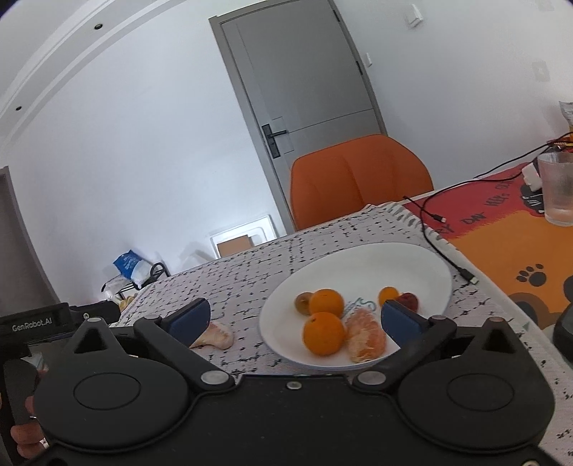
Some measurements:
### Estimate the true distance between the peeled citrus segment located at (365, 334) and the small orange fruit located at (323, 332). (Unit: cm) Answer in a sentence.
The Euclidean distance from the peeled citrus segment located at (365, 334) to the small orange fruit located at (323, 332) measures 3.7 cm.

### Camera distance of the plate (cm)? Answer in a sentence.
The distance from the camera to the plate is 33.4 cm.

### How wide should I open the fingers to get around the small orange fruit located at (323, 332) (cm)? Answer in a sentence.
The physical width of the small orange fruit located at (323, 332) comes out to 3.9 cm.

